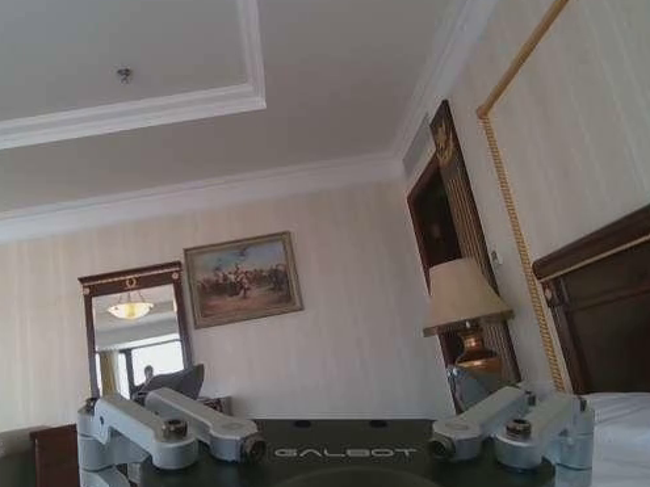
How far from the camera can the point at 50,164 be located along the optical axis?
3.200m

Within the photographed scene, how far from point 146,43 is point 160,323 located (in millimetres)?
1943

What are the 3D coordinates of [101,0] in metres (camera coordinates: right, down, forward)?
(-0.963, -1.049, 2.187)

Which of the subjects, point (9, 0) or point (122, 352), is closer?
point (9, 0)

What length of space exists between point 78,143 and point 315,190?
1723 mm

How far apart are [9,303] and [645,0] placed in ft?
13.179

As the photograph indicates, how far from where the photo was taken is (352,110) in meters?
3.351

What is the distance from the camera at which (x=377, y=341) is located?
3.727 metres

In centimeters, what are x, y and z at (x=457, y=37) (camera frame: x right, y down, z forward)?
(66.0, -103.0, 261.3)

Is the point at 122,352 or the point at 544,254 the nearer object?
the point at 544,254

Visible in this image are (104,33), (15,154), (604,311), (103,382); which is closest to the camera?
(604,311)

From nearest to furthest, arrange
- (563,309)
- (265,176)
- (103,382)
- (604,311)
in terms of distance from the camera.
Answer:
(604,311)
(563,309)
(103,382)
(265,176)

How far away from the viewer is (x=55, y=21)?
7.337 ft

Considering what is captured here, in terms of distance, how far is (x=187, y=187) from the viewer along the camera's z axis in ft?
12.856

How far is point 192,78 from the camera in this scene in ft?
9.352

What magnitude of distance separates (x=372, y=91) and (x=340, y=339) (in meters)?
1.722

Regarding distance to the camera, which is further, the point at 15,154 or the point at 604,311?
the point at 15,154

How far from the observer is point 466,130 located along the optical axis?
273.3 centimetres

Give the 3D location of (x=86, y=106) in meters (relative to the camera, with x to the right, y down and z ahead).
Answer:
(-1.372, -0.785, 2.899)

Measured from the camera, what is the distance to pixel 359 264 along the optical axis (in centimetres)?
387.0

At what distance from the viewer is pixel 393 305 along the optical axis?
3804 millimetres

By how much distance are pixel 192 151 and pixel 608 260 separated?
2.600 m

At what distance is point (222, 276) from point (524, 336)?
85.39 inches
